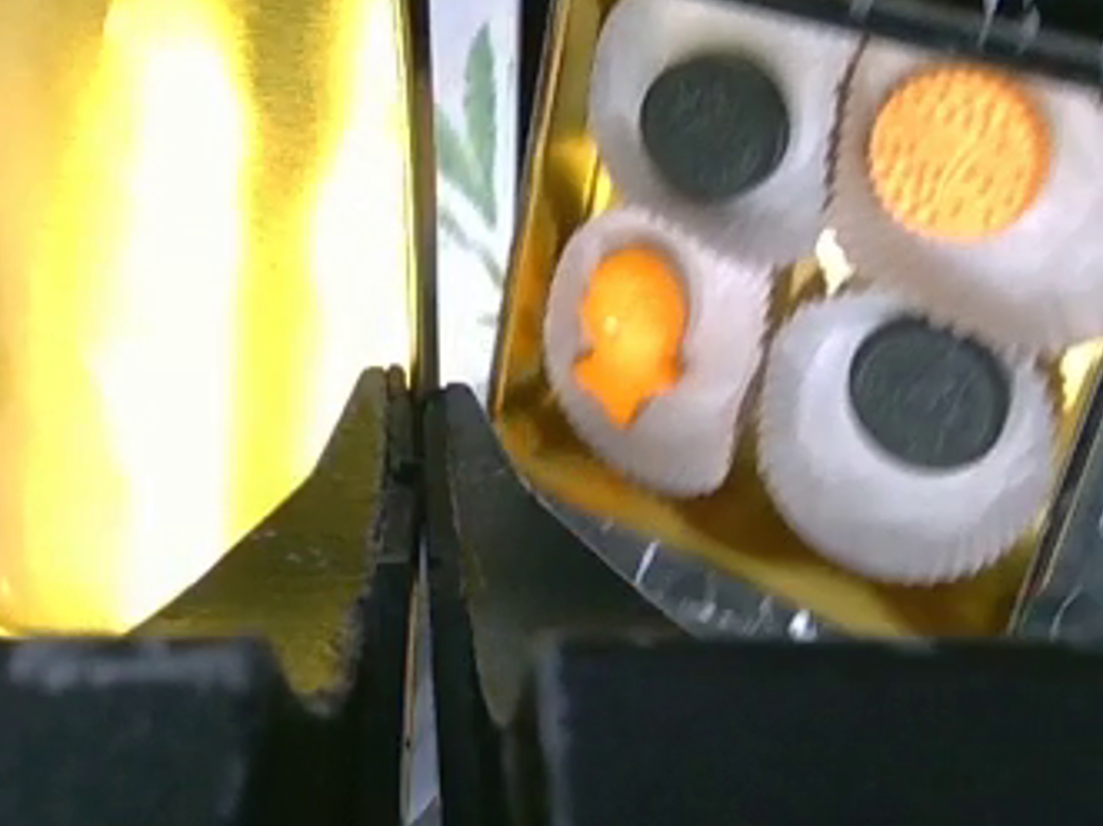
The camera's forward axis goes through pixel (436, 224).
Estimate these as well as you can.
Input: Locate the dotted orange cookie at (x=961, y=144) in 3D relative to the camera. Output x, y, z in centimeters, where the axes are x right, y down, z forward.
Output: (14.4, -2.2, 35.6)
